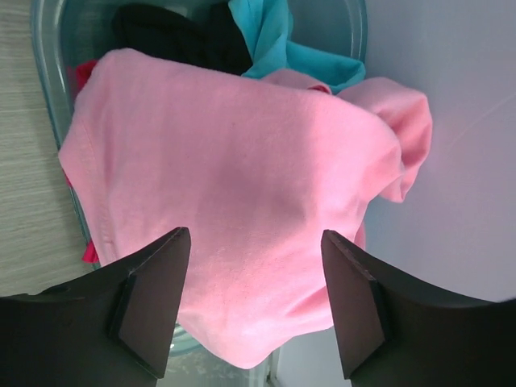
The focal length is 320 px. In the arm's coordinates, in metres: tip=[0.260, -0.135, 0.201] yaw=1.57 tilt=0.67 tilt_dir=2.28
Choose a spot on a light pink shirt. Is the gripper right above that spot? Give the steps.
Light pink shirt: pixel (242, 177)
Going straight down, the gripper lands at: (211, 192)
Error right in the picture ≈ 0.017 m
Error up in the picture ≈ 0.008 m
Picture right, in the arm's axes = (cos(yaw), sin(yaw)) = (cos(1.57), sin(1.57)) = (0.001, 1.000)
Picture up, in the arm's axes = (-sin(yaw), cos(yaw)) = (-1.000, 0.001)
Move = error right * picture right + error up * picture up = 0.017 * (0.001, 1.000) + 0.008 * (-1.000, 0.001) = (-0.008, 0.017) m
Goal = tip + move = (0.260, -0.135) + (-0.008, 0.017) = (0.252, -0.118) m
Distance to move = sqrt((-0.008)^2 + 0.017^2) = 0.019 m
Lined up (within 0.02 m)? 0.019 < 0.02, so yes
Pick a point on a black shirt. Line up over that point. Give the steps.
Black shirt: pixel (177, 36)
Going straight down, the gripper lands at: (211, 192)
Error right in the picture ≈ 0.023 m (as if seen from straight overhead; perspective puts the point's pixel left of the landing spot)
Error up in the picture ≈ 0.084 m
Picture right, in the arm's axes = (cos(yaw), sin(yaw)) = (cos(1.57), sin(1.57)) = (0.001, 1.000)
Picture up, in the arm's axes = (-sin(yaw), cos(yaw)) = (-1.000, 0.001)
Move = error right * picture right + error up * picture up = 0.023 * (0.001, 1.000) + 0.084 * (-1.000, 0.001) = (-0.084, 0.023) m
Goal = tip + move = (0.260, -0.135) + (-0.084, 0.023) = (0.176, -0.112) m
Distance to move = sqrt((-0.084)^2 + 0.023^2) = 0.087 m
Already lined up (within 0.02 m)? 0.087 >= 0.02, so no
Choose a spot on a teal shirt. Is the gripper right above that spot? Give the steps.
Teal shirt: pixel (282, 45)
Going straight down, the gripper lands at: (211, 192)
Error right in the picture ≈ 0.082 m
Error up in the picture ≈ 0.078 m
Picture right, in the arm's axes = (cos(yaw), sin(yaw)) = (cos(1.57), sin(1.57)) = (0.001, 1.000)
Picture up, in the arm's axes = (-sin(yaw), cos(yaw)) = (-1.000, 0.001)
Move = error right * picture right + error up * picture up = 0.082 * (0.001, 1.000) + 0.078 * (-1.000, 0.001) = (-0.078, 0.082) m
Goal = tip + move = (0.260, -0.135) + (-0.078, 0.082) = (0.182, -0.053) m
Distance to move = sqrt((-0.078)^2 + 0.082^2) = 0.113 m
Lined up (within 0.02 m)? 0.113 >= 0.02, so no
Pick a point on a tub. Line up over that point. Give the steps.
Tub: pixel (47, 89)
Going straight down, the gripper lands at: (211, 192)
Error right in the picture ≈ -0.070 m
Error up in the picture ≈ 0.056 m
Picture right, in the arm's axes = (cos(yaw), sin(yaw)) = (cos(1.57), sin(1.57)) = (0.001, 1.000)
Picture up, in the arm's axes = (-sin(yaw), cos(yaw)) = (-1.000, 0.001)
Move = error right * picture right + error up * picture up = -0.070 * (0.001, 1.000) + 0.056 * (-1.000, 0.001) = (-0.056, -0.070) m
Goal = tip + move = (0.260, -0.135) + (-0.056, -0.070) = (0.204, -0.205) m
Distance to move = sqrt((-0.056)^2 + (-0.070)^2) = 0.090 m
Already lined up (within 0.02 m)? 0.090 >= 0.02, so no
